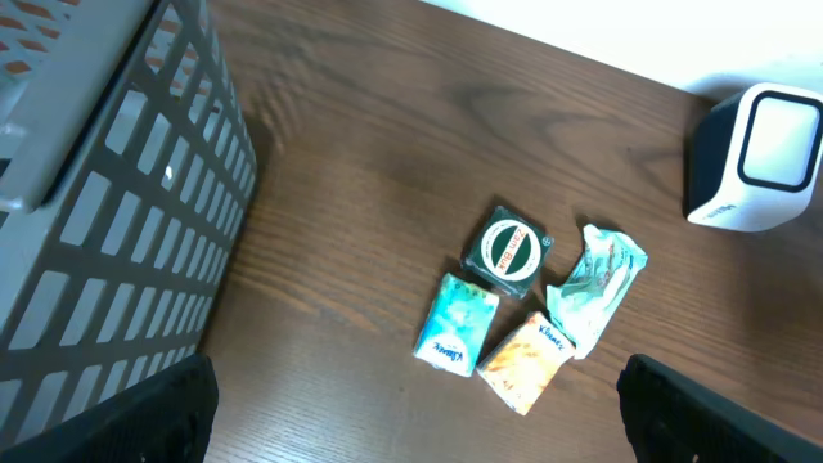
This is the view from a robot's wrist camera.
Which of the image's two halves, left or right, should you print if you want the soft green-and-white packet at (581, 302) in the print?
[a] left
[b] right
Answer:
[b]
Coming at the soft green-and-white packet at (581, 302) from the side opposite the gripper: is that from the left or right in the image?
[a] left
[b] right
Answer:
[b]
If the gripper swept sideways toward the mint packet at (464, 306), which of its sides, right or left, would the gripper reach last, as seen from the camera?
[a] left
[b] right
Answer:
[b]
